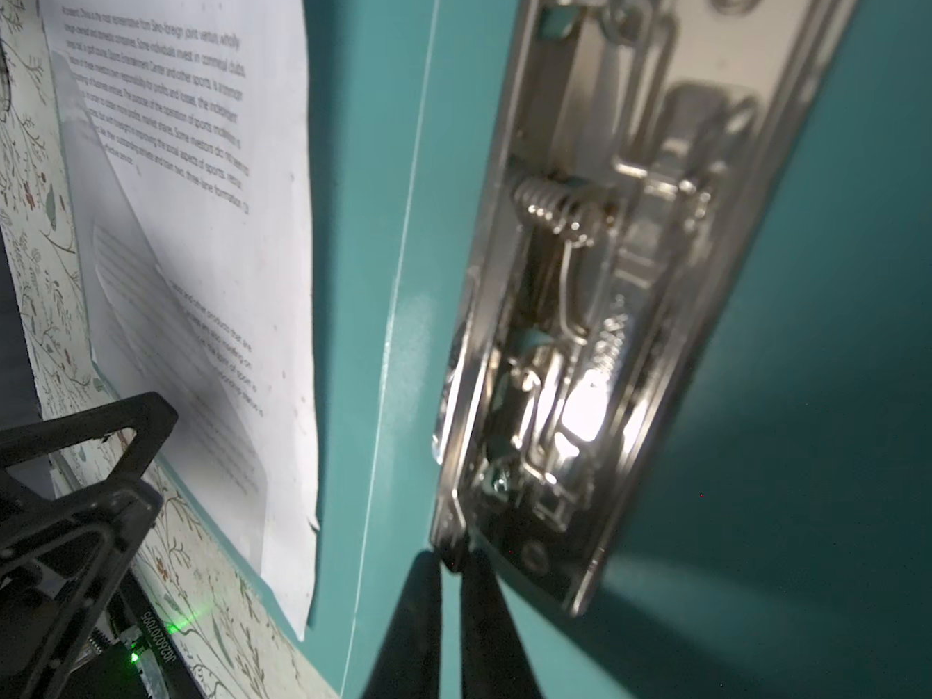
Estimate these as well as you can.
After spinning the image a half circle, would the shiny metal clip lie right or left of centre? Answer: left
For someone facing the lens head-on, which arm, right or left, could reach the shiny metal clip without crossing their body? Answer: left
